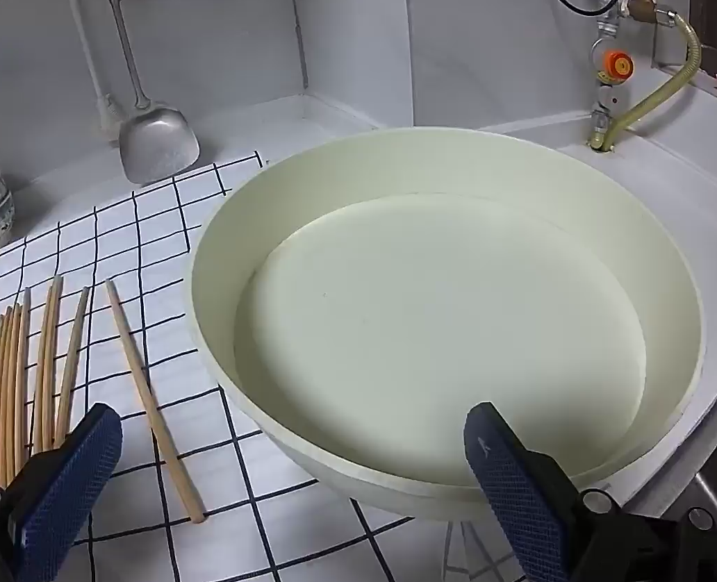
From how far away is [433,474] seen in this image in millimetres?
178

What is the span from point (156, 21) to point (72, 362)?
16.67 inches

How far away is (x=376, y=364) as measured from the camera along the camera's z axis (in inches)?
8.79

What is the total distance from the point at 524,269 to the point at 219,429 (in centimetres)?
21.4

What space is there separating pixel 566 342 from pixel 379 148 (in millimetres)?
193

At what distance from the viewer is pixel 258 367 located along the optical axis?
0.699 ft

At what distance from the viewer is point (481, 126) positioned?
412 millimetres

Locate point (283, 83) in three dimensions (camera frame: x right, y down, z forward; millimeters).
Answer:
(-98, -293, 545)

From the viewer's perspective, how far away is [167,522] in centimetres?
17.6

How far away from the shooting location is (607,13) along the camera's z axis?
347mm

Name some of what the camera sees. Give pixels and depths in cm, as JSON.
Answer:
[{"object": "big pale green basin", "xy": [443, 312], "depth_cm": 24.8}]

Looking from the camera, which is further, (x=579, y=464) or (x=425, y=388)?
(x=425, y=388)

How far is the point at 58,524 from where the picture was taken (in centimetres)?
6.0

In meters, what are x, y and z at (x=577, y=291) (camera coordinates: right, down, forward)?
(0.143, 0.000, 0.252)

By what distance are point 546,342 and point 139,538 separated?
0.243m

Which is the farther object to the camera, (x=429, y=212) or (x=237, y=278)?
(x=429, y=212)

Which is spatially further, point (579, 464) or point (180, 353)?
point (180, 353)

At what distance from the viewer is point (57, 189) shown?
45.6 cm
